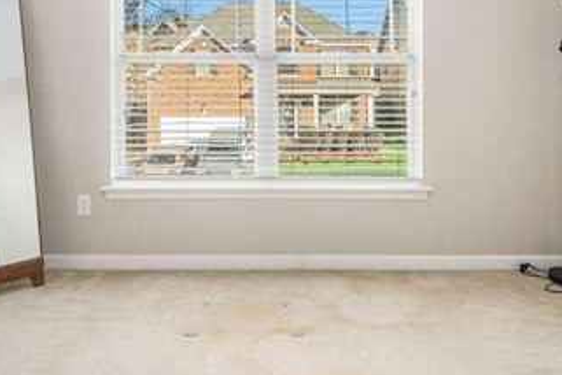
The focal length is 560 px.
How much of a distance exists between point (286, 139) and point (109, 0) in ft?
4.18

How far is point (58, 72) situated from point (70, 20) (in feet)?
0.99

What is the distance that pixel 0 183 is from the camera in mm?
2806

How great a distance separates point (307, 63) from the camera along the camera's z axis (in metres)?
3.15

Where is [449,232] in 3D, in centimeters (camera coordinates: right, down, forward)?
(94, 24, 324)

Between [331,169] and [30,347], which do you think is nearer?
[30,347]

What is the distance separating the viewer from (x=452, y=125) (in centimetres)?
314

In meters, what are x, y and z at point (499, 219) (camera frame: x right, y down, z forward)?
(1.22, 0.17, 3.22)

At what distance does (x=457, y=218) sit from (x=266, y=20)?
1552 mm

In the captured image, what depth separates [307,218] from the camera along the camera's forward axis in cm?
322

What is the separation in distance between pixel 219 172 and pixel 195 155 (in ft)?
0.57

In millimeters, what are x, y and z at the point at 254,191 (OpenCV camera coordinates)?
(-153, 14, 3179)

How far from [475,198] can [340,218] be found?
760 millimetres

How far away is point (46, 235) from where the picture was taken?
10.5 ft

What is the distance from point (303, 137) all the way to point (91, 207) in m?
1.27

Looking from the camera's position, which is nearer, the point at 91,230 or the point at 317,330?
the point at 317,330

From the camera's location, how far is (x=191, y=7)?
3.08m

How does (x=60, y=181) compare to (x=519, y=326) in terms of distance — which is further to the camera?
(x=60, y=181)

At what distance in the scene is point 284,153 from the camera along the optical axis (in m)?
3.25

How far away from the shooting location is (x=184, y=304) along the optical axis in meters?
2.72

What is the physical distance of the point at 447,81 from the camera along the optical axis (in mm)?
3098
